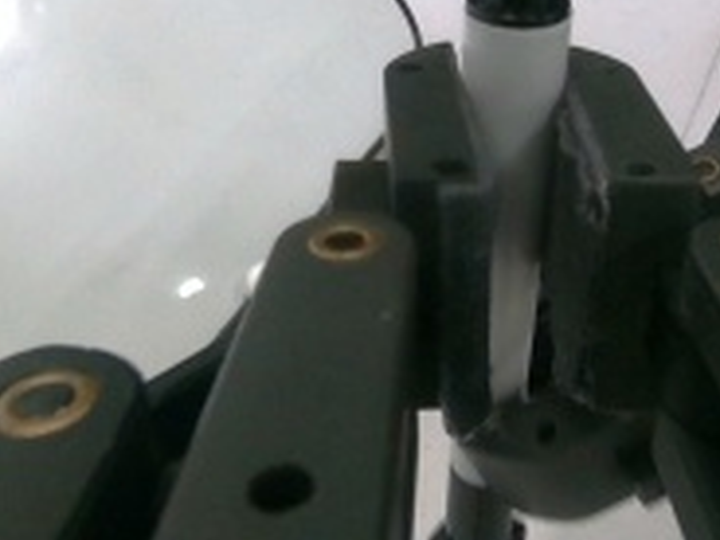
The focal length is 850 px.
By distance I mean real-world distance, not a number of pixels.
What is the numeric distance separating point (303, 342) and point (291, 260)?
0.012 metres

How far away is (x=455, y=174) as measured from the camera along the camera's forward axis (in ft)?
0.268

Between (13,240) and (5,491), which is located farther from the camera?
(13,240)

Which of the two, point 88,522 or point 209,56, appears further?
point 209,56

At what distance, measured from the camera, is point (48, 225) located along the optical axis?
19.2 cm

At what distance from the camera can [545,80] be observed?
95 millimetres

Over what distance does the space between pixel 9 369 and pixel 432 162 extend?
4.1cm

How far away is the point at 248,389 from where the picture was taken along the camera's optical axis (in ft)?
0.206

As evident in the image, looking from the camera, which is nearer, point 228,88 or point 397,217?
point 397,217

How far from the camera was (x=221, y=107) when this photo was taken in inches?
8.81

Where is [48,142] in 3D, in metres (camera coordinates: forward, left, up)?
(0.196, 0.069, 0.029)

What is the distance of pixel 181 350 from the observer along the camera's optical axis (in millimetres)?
205

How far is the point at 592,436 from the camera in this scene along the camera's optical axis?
0.353 feet

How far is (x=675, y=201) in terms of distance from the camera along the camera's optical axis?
79 mm

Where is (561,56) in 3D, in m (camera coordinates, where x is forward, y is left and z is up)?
(0.096, -0.024, 0.025)

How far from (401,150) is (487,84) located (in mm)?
17

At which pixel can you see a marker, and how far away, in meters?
(510, 146), 0.099 meters
